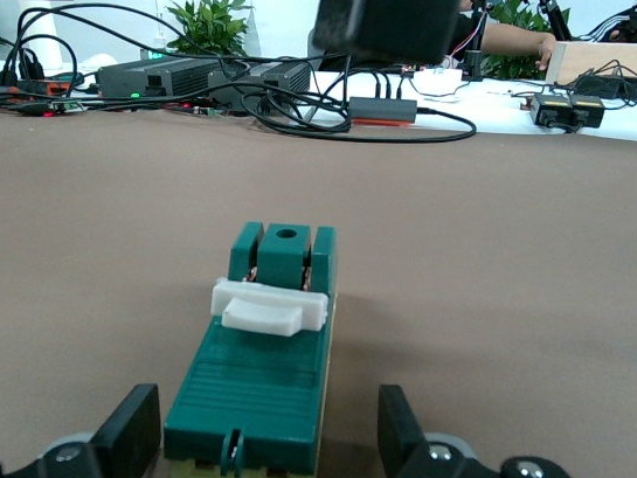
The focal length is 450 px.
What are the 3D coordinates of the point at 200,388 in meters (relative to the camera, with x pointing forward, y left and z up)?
(0.135, 0.036, -0.045)

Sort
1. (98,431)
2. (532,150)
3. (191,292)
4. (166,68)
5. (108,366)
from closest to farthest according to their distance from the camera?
1. (98,431)
2. (108,366)
3. (191,292)
4. (532,150)
5. (166,68)

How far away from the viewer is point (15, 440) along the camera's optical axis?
0.150 metres

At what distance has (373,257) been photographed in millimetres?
276

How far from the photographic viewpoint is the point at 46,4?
29.61 inches

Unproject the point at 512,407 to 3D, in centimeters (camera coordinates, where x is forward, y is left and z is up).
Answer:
(17.2, -7.4, -6.4)

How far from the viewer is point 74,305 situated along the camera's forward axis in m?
0.221

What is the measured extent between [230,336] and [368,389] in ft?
0.197

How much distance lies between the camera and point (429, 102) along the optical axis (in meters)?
0.829

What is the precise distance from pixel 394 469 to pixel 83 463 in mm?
80

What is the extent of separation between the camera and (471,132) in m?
0.568

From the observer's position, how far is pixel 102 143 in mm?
492

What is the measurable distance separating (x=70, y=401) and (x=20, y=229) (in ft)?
0.590

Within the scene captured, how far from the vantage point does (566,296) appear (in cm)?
24.5

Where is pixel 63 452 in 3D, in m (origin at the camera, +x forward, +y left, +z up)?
(0.106, 0.062, -0.052)

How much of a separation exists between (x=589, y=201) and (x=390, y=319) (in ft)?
0.826

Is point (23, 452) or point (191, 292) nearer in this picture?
point (23, 452)

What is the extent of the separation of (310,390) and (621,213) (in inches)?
12.88

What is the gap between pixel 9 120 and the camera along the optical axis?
1.905ft

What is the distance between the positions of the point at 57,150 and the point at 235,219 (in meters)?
0.268

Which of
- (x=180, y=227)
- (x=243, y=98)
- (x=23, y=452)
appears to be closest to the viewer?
(x=23, y=452)

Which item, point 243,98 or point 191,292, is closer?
point 191,292

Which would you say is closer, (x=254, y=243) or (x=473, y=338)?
(x=254, y=243)
